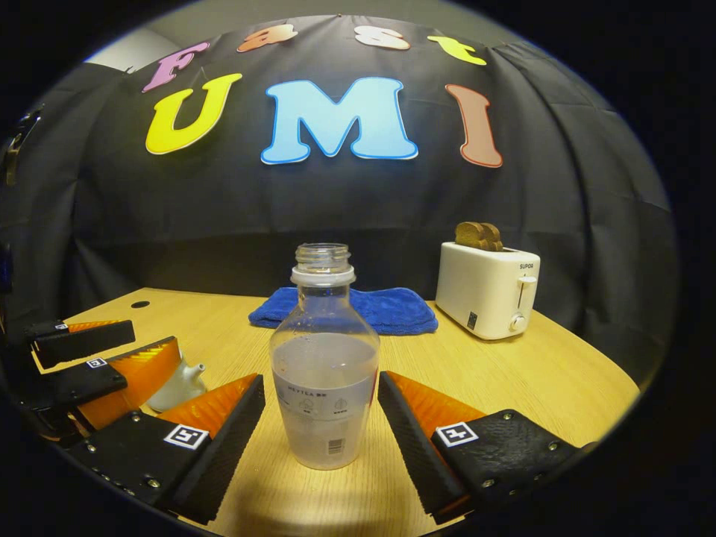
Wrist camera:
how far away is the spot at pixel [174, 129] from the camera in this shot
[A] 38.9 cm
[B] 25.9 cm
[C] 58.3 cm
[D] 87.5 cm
[A] 38.9 cm
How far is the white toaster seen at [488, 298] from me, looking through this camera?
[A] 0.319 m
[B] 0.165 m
[A] 0.319 m
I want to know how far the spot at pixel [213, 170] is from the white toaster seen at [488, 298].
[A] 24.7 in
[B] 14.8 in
[A] 24.7 in
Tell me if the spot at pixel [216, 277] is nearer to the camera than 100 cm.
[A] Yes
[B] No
[A] Yes
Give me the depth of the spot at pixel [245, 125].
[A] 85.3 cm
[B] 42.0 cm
[B] 42.0 cm
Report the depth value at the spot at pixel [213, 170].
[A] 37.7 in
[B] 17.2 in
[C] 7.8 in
[B] 17.2 in
